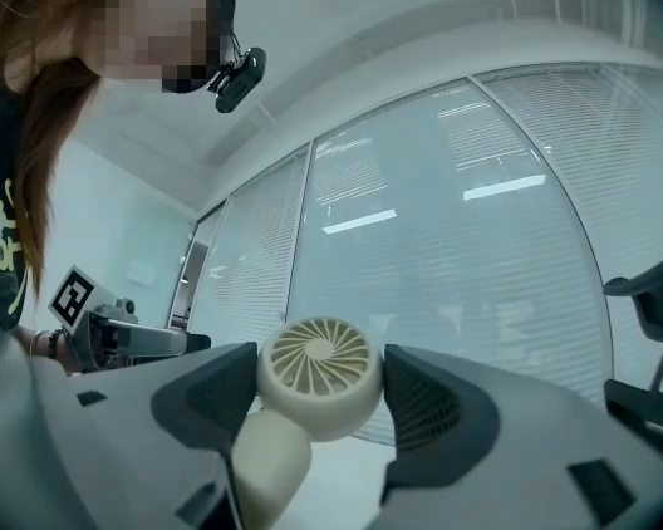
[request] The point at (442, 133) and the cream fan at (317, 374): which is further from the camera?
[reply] The point at (442, 133).
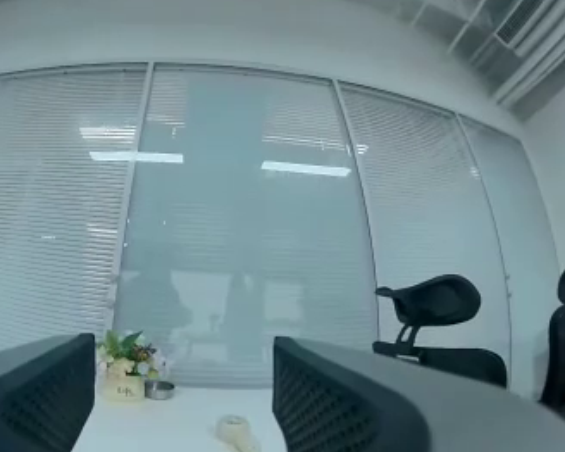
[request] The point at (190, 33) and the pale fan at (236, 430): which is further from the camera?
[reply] The point at (190, 33).
